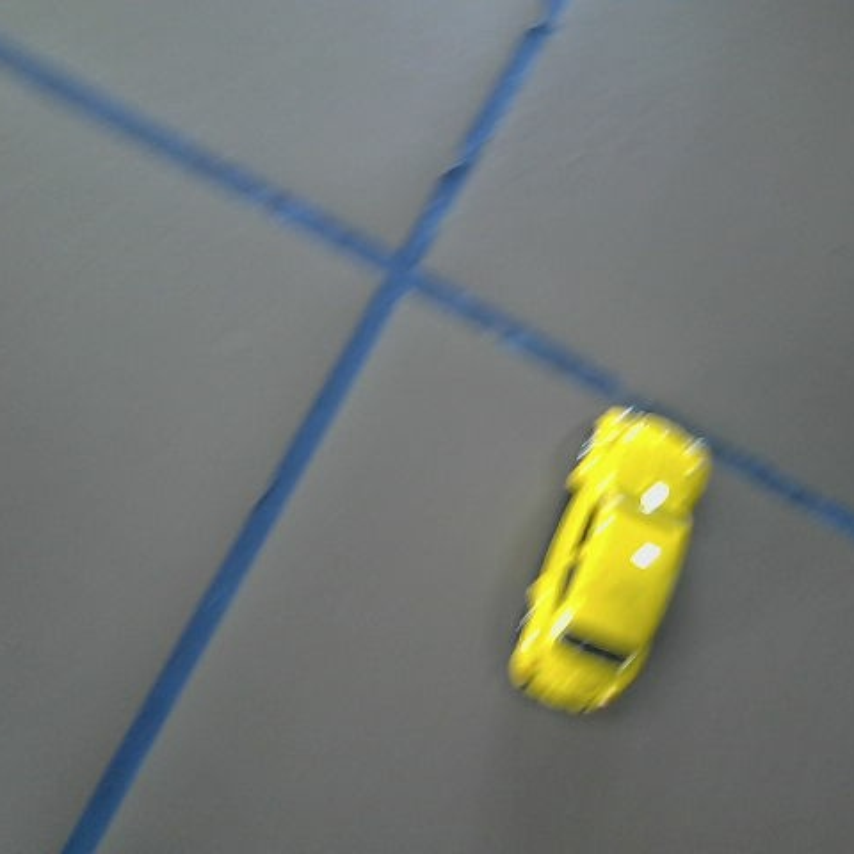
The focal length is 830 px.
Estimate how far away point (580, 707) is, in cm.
31.0
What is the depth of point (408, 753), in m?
0.30
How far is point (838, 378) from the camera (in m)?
0.36
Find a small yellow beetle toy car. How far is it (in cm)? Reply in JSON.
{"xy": [598, 595], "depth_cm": 29.0}
